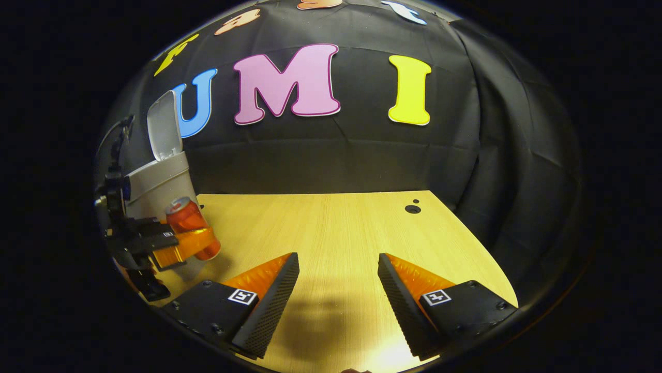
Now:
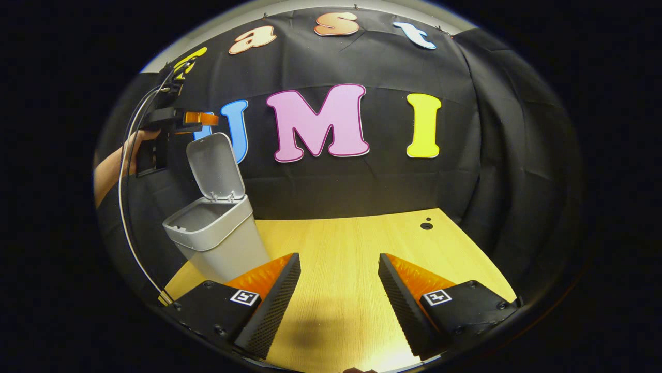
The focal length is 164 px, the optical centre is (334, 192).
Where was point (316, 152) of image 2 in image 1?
[278, 112]
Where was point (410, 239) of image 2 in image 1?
[391, 223]
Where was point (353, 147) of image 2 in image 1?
[321, 105]
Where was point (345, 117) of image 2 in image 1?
[312, 74]
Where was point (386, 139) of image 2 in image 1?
[363, 99]
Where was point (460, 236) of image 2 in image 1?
[454, 224]
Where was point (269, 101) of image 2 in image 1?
[235, 66]
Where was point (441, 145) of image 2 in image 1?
[432, 112]
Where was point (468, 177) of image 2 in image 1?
[465, 156]
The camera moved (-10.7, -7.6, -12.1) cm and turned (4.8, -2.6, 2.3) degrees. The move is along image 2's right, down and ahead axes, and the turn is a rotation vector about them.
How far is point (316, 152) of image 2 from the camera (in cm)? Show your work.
Match in image 1: (278, 112)
Lens distortion: too large to triangulate
Depth by eye ≈ 62.5 cm
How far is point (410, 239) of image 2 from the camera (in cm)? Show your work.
Match in image 1: (391, 223)
Lens distortion: too large to triangulate
Depth by eye ≈ 60.3 cm
